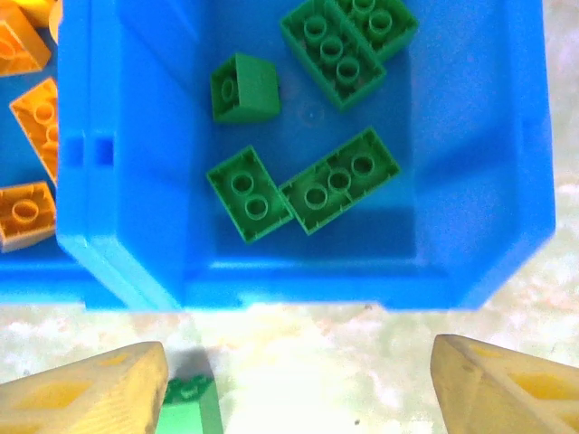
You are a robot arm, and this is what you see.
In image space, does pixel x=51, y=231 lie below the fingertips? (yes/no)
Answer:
No
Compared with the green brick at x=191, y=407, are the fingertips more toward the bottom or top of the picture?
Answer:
Top
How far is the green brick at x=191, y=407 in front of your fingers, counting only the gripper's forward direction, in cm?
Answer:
Approx. 6.3 centimeters
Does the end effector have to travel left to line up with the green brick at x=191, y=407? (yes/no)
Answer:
Yes
